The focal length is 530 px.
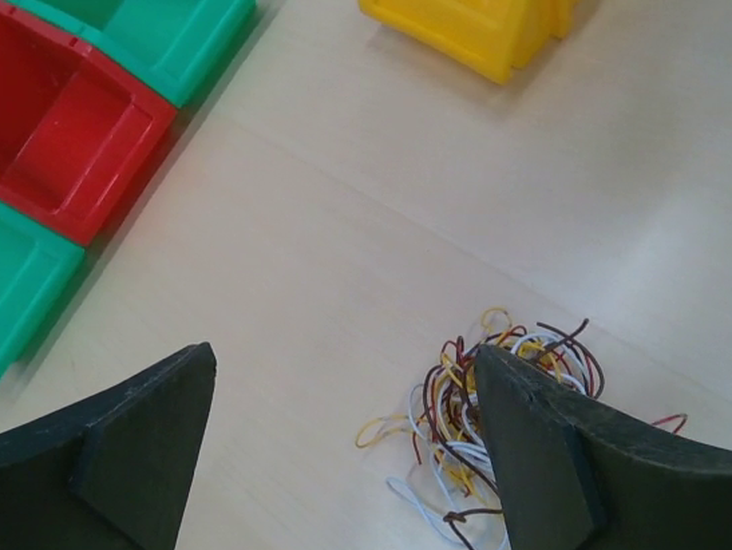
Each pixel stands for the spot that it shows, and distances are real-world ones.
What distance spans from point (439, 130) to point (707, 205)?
0.15 meters

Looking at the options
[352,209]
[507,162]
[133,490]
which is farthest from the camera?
[352,209]

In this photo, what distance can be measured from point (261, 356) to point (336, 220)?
100 millimetres

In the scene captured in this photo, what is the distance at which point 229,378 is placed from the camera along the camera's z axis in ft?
1.10

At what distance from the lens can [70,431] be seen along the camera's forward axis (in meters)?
0.08

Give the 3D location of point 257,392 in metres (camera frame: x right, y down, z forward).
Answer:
(-0.068, 0.074, 0.325)

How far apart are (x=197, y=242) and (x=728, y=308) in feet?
1.06

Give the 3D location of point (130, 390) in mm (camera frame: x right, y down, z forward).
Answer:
(-48, 23, 105)

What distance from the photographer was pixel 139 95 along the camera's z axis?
1.215 ft

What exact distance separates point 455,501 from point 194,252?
241mm

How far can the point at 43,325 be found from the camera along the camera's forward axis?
405 mm

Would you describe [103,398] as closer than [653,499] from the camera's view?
No

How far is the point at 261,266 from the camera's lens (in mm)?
351

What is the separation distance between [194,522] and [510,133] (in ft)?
1.00

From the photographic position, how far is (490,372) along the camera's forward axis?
0.14 m

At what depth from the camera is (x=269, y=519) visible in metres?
0.30

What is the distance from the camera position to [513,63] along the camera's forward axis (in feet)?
1.04

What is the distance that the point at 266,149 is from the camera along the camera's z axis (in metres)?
0.38

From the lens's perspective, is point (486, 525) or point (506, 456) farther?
point (486, 525)

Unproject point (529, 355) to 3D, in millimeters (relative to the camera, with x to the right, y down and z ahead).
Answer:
(87, 43, 276)

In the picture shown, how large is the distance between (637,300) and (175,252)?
301 mm

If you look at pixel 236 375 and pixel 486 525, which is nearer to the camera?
pixel 486 525

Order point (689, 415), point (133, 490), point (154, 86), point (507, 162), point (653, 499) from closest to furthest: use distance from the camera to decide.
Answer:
1. point (653, 499)
2. point (133, 490)
3. point (689, 415)
4. point (507, 162)
5. point (154, 86)
